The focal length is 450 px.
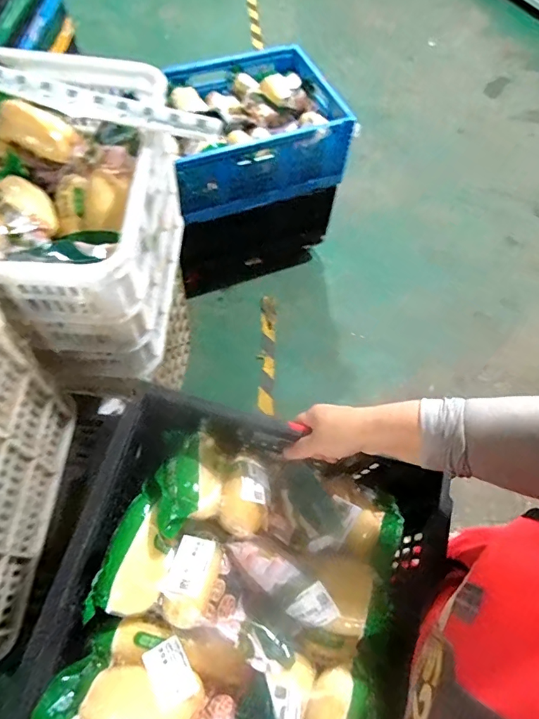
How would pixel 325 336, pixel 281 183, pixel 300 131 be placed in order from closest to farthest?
pixel 300 131
pixel 281 183
pixel 325 336

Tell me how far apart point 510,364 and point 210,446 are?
139.4 centimetres

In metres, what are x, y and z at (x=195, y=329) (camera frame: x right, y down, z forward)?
(-0.252, -0.103, 1.554)

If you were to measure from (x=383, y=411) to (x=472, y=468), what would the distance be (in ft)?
0.327

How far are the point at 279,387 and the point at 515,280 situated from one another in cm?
108.3

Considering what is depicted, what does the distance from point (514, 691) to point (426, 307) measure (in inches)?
63.00

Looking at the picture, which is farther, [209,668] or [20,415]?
[20,415]

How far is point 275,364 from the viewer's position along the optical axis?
1.525 m

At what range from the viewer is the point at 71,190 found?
0.704 metres

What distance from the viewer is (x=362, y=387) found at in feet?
4.980

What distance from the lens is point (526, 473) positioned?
412 mm

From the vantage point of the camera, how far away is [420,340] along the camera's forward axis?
1.631 metres

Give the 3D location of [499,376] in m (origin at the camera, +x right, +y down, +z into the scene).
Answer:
(0.799, 0.058, 1.580)

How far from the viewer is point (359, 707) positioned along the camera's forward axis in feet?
1.562

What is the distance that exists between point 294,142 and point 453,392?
0.953 m

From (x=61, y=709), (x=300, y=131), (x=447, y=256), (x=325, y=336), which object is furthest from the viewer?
(x=447, y=256)

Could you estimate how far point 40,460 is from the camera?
68.0cm

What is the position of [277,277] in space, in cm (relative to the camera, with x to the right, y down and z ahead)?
(3.0, -30.8, 170.7)

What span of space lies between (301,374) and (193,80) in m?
0.995

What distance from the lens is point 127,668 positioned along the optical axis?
48.0 centimetres

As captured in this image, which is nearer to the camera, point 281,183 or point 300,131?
point 300,131

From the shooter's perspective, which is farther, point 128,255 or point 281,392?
point 281,392

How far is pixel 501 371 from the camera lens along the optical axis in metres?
1.591
